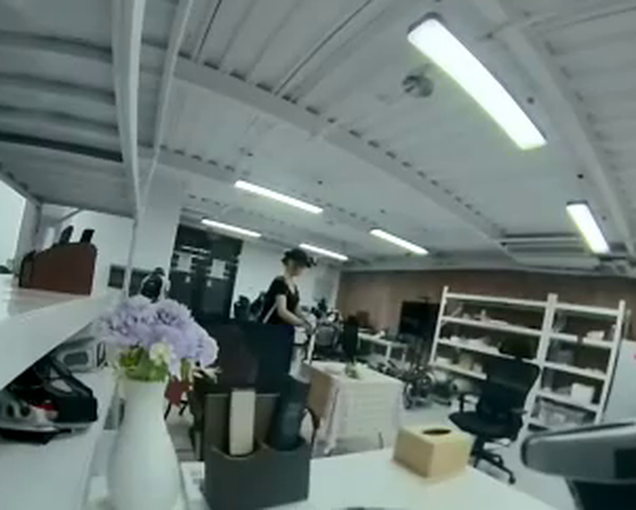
Could you estimate how far the spot at (630,327) is from the camera?
9.6ft
Which is more close to camera, the spot at (346,243) or the spot at (409,445)?
the spot at (409,445)
Give me the range from the camera to the spot at (359,150).
10.6ft
From the camera's point of view, which is nearer: the spot at (226,123) or the spot at (424,336)?
the spot at (226,123)
Find the depth of the spot at (245,93).
9.0ft
I'm wondering how far the spot at (226,123) is from the spot at (630,327).
17.7ft
